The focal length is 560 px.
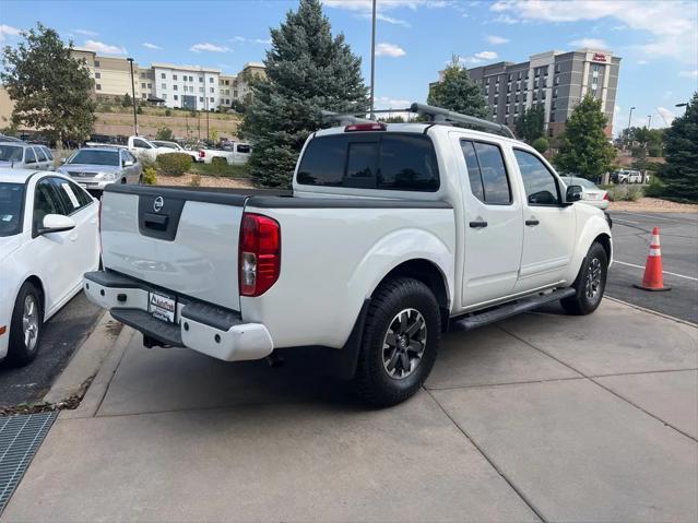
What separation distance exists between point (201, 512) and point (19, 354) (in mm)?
2506

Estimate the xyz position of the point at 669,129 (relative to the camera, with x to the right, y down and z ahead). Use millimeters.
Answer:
(17240, -7121, 30360)

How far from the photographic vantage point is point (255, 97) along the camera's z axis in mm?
19215

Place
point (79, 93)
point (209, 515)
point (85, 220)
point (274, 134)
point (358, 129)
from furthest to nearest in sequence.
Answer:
1. point (79, 93)
2. point (274, 134)
3. point (85, 220)
4. point (358, 129)
5. point (209, 515)

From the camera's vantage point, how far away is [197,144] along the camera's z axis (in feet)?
149

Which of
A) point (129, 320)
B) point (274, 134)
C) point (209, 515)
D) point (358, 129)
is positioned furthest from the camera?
point (274, 134)

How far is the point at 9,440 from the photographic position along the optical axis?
332cm

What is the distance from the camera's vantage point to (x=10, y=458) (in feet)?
10.3

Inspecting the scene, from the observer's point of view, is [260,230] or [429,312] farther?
[429,312]

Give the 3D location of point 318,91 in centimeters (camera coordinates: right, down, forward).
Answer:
(-101, -562, 1858)

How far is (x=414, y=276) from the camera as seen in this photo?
13.3 ft

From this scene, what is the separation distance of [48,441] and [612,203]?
2689 centimetres

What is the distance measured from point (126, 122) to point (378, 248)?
82.5 metres

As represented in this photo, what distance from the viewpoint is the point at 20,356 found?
4365 millimetres

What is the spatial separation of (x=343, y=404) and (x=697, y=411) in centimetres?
256

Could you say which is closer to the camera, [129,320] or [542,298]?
[129,320]

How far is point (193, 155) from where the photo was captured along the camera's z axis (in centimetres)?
3387

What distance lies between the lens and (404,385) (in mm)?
3901

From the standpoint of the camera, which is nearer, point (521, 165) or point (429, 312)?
point (429, 312)

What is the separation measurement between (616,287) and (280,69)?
13706mm

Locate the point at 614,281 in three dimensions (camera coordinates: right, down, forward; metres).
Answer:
(4.08, 0.30, 8.65)

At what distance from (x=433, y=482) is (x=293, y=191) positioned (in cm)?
309

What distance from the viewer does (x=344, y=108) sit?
18.5m
